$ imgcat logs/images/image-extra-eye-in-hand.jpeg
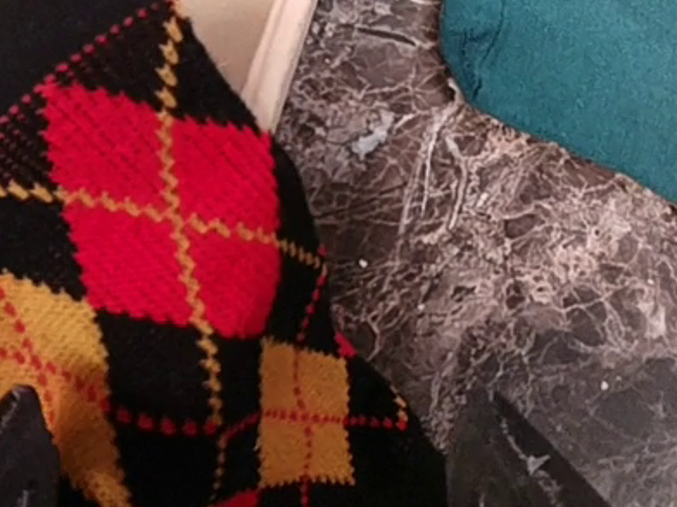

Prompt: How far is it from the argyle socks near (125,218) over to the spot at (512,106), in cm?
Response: 12.2

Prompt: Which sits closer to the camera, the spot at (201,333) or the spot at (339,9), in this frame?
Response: spot at (201,333)

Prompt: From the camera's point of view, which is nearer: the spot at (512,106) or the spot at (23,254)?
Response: spot at (23,254)

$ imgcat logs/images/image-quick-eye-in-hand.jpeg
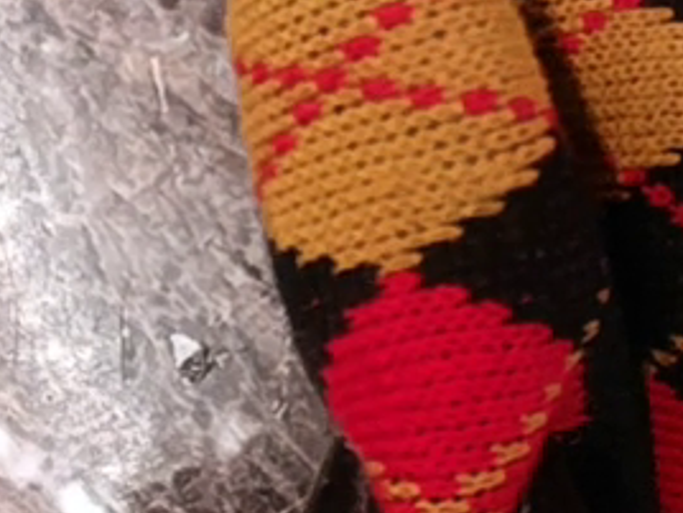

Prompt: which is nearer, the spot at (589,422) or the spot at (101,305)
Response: spot at (589,422)

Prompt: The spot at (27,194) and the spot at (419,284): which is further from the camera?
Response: spot at (27,194)

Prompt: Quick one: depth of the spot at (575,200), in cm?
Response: 7.1

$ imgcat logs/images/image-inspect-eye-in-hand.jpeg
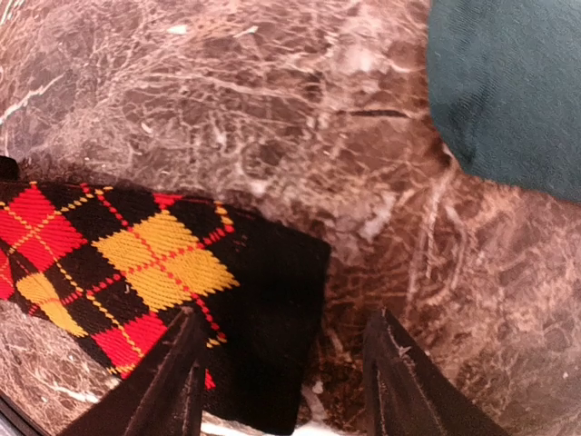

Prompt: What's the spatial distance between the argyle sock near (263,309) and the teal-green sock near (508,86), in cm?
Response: 10.2

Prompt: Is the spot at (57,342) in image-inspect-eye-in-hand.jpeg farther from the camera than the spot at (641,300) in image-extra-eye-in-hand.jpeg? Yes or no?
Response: No.

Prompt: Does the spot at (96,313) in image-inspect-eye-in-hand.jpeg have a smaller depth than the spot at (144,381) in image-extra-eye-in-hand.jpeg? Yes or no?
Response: No.

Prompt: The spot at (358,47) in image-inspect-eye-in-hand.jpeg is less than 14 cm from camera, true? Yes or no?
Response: Yes.

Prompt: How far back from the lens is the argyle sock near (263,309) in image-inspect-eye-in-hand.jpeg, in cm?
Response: 9.4

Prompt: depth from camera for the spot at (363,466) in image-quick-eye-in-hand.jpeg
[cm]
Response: 7.1

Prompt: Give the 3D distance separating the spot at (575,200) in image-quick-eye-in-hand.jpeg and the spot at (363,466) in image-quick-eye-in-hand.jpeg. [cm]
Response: 2.8

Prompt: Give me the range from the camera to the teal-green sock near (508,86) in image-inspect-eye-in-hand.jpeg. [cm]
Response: 6.9

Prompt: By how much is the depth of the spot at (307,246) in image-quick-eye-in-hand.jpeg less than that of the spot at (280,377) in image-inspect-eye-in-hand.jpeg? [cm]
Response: 2.2

